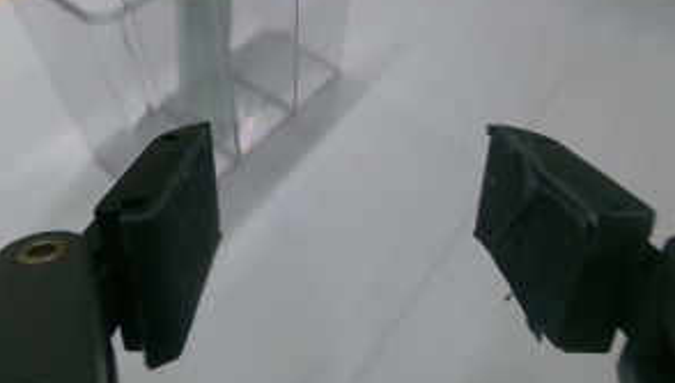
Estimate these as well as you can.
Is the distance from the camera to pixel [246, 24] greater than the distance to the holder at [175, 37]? yep
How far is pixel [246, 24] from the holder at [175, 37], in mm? Estimated: 35mm.
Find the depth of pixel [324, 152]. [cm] Roughly 24.8cm.
